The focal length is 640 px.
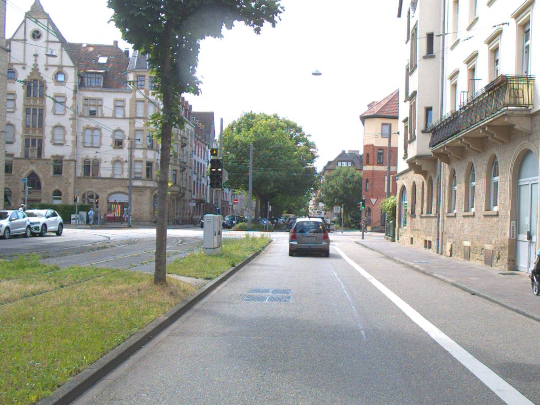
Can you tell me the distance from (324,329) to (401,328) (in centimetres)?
117

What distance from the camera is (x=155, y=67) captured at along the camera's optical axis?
1231cm

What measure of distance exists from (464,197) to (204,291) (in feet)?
52.4

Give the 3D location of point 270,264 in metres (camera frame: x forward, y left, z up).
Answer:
(21.82, -0.01, -2.02)

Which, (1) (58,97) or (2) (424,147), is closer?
(2) (424,147)

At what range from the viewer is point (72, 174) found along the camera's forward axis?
78508 millimetres

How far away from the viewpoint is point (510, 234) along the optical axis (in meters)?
19.8

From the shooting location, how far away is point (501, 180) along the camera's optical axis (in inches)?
821

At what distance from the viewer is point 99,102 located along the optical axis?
263 ft

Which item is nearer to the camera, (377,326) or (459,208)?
(377,326)

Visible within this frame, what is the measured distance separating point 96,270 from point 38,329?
27.9 ft

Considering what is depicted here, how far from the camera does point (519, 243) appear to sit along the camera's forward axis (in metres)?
19.6

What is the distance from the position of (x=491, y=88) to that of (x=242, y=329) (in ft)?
43.8

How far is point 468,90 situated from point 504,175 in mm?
6166

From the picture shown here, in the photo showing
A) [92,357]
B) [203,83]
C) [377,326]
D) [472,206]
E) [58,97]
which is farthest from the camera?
[58,97]

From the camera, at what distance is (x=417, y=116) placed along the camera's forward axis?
31609 mm

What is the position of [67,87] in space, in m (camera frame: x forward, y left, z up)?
(78.69, 24.33, 13.18)

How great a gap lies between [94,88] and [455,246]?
62.4 metres

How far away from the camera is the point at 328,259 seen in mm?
24869

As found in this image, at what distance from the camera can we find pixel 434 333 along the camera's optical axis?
28.9 ft

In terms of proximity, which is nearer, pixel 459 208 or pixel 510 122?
pixel 510 122

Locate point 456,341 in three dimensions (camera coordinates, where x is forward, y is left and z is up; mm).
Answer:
(8264, -2454, -1741)

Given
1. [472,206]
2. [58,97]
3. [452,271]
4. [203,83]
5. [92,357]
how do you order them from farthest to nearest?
[58,97], [472,206], [452,271], [203,83], [92,357]
